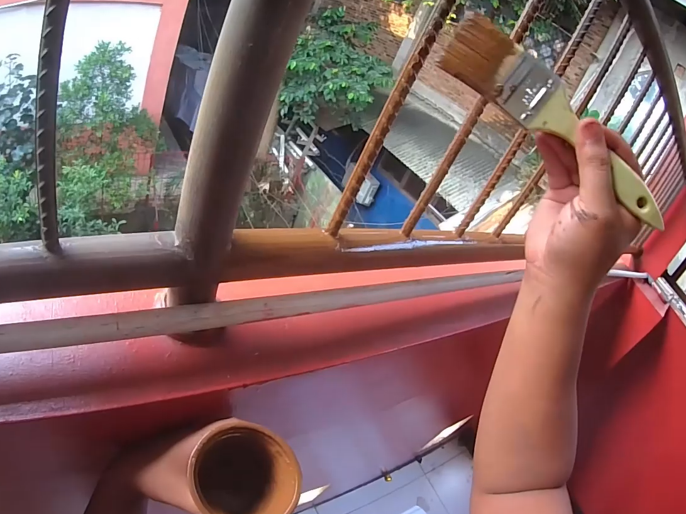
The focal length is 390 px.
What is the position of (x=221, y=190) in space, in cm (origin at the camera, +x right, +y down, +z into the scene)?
(-8.0, -4.6, 24.7)

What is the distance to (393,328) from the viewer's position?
16.53 inches

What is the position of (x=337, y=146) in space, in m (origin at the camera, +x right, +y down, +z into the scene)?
(-0.080, -2.169, 7.367)

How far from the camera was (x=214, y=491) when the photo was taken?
278 mm

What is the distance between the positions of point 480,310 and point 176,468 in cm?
40.5

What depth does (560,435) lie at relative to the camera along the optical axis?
0.873ft

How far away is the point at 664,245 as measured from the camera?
134.7 centimetres

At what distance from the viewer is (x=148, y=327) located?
26.7 cm

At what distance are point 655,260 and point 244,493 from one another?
1912 mm

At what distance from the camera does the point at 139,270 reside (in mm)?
252

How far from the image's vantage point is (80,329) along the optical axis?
0.764 feet

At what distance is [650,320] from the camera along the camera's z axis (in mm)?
1163

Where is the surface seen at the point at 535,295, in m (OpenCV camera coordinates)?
(0.141, 0.025, 0.258)

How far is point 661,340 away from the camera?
1.31m
